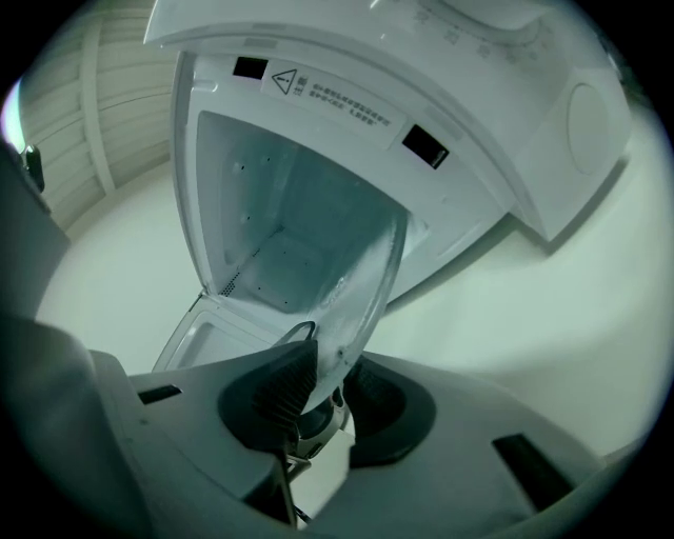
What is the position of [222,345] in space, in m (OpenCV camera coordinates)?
(-0.184, 0.128, 0.211)

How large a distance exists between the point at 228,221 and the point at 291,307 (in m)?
0.190

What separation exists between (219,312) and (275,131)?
27.8 cm

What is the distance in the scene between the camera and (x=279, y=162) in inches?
9.50

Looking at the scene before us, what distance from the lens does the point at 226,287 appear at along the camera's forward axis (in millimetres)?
258

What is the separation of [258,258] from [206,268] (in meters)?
0.141

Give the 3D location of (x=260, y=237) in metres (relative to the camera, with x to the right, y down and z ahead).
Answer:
(-0.169, -0.066, 0.333)

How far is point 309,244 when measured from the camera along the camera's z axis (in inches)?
16.25

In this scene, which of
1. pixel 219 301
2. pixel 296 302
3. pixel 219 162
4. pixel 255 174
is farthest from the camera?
pixel 296 302

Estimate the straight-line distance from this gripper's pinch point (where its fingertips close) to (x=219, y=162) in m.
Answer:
0.178

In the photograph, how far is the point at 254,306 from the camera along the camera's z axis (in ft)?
0.872

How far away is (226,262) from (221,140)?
189mm

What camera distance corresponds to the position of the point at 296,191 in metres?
0.312

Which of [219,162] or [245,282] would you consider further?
[245,282]

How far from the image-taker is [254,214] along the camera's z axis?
264 mm

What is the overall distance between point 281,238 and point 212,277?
0.686 ft

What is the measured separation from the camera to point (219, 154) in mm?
104

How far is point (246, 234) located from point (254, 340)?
0.188 meters

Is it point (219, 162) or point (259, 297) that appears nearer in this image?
point (219, 162)

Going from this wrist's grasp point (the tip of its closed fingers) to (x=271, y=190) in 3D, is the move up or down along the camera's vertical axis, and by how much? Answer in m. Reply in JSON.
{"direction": "up", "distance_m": 0.199}

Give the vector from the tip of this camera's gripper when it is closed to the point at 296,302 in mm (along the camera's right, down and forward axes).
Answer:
(-74, 19, 206)

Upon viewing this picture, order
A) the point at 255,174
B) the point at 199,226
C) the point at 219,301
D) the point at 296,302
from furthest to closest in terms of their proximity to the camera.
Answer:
the point at 296,302
the point at 219,301
the point at 255,174
the point at 199,226

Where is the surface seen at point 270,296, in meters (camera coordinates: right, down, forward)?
(-0.129, 0.057, 0.295)

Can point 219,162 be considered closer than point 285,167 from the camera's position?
Yes

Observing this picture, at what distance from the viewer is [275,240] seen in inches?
14.71

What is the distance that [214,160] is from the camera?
10.2 cm
